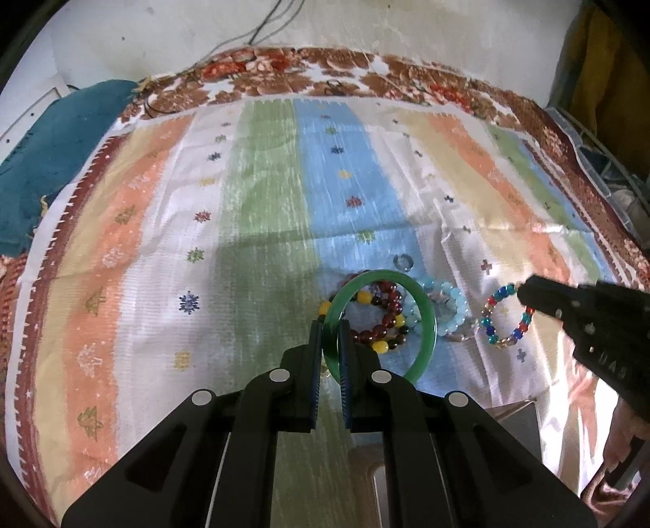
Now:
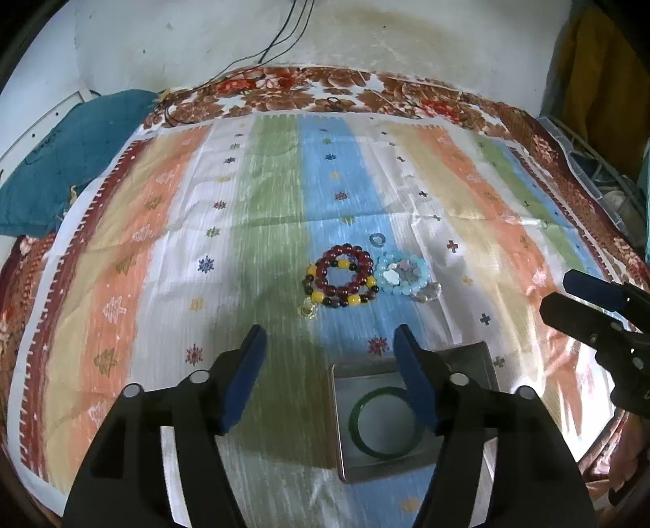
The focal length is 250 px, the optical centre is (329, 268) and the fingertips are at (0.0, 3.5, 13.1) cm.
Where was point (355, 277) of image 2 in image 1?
[380, 316]
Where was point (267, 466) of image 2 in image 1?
out of view
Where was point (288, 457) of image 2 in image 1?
out of view
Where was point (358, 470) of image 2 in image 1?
out of view
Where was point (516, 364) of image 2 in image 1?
[546, 401]
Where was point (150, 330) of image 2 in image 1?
[131, 389]
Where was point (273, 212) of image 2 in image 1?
[269, 226]
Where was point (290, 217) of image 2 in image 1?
[292, 232]
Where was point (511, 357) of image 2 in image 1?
[543, 395]
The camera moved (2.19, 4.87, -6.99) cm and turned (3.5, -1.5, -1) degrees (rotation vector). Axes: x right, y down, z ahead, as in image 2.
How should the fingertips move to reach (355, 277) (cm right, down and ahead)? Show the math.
In image 1: (380, 316)
Lens distortion: small
Without the rotation = (380, 316) rotated by (-3.5, 1.5, 1) degrees = (387, 333)
Shift in y = 333 - 277 = 56 px
Pixels from centre = 333 - 268 = 65 px
Depth = (focal length * move down - pixels from centre * move ahead) / shift = (250 * 4.87 - 65 * (-6.99)) / 56 = (1217.5 - (-454.35)) / 56 = 1671.85 / 56 = 29.9 cm
Right of the camera = (x - centre x) * depth / focal length = (355 - 329) * 29.9 / 250 = 3.1 cm
Down from the camera = (y - centre y) * depth / focal length = (277 - 268) * 29.9 / 250 = 1.1 cm
From the fingertips = (right, down, depth) - fingertips = (3.1, 1.1, 29.9) - (0.0, 3.5, 13.1) = (3.1, -2.4, 16.8) cm
Between the fingers? no
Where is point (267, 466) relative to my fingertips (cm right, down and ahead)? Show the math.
In image 1: out of view, so can't triangulate
Estimated depth ≈ 16.0 cm
Right of the camera ≈ -5.3 cm
Down from the camera ≈ 17.0 cm
From the fingertips = (right, down, depth) - fingertips = (-5.3, 17.0, 16.0) - (0.0, 3.5, 13.1) = (-5.3, 13.5, 2.9) cm
Between the fingers? no
